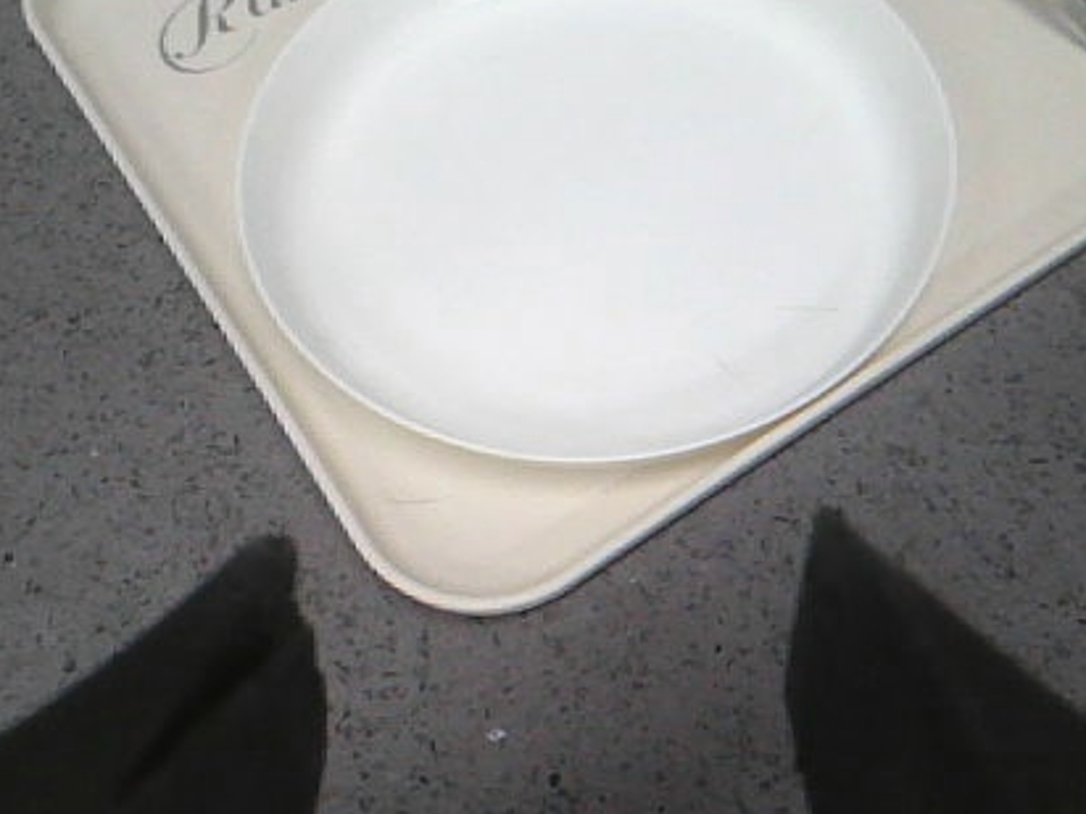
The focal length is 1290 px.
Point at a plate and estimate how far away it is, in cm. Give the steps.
Pixel: (597, 180)
Edge pixels: (241, 181), (952, 181)
Span in pixels = 952 - 241 = 711 px
Physical span ~ 18.2 cm
Distance = focal length * physical span / span in pixels = 1290 * 18.2 / 711 = 33.0 cm
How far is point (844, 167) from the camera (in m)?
0.345
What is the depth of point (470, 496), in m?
0.305
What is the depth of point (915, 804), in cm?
9.2
